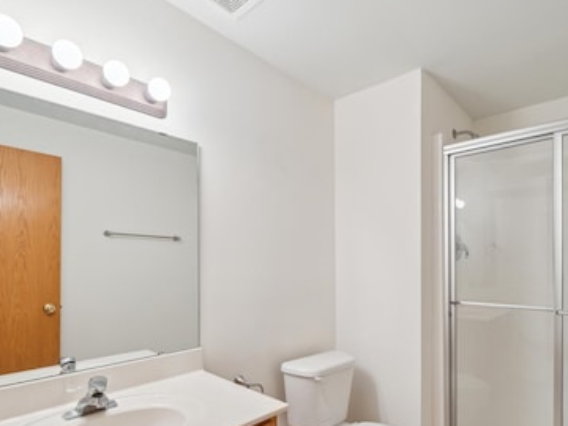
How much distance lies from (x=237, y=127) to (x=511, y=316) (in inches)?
78.9

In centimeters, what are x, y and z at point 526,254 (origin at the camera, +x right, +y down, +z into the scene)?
(147, 27, 209)

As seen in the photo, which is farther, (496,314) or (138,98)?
(496,314)

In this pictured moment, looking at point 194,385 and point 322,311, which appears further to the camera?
point 322,311

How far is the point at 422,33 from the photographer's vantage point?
188cm

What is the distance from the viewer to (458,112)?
2610mm

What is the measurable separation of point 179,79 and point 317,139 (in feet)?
3.18

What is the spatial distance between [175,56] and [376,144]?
1216 millimetres

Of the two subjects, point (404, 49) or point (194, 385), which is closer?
point (194, 385)

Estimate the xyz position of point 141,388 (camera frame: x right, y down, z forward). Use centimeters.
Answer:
(-54, 68, 133)

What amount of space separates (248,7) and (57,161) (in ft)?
3.39

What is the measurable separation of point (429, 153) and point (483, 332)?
45.3 inches

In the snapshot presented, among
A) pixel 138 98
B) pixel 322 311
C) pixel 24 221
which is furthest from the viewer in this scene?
pixel 322 311

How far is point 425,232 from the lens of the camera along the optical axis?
6.76ft

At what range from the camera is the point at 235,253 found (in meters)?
1.84

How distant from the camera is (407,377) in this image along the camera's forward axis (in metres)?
1.93

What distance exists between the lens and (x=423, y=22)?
1802 millimetres

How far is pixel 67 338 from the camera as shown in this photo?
4.22 feet

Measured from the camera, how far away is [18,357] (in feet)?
3.87

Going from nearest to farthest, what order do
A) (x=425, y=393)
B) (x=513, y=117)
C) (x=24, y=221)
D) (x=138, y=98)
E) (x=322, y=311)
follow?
(x=24, y=221), (x=138, y=98), (x=425, y=393), (x=322, y=311), (x=513, y=117)

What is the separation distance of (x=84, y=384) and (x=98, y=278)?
1.25ft

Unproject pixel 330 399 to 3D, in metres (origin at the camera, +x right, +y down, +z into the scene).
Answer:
(0.26, 1.03, 1.84)

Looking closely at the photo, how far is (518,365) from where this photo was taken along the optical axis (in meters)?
2.16
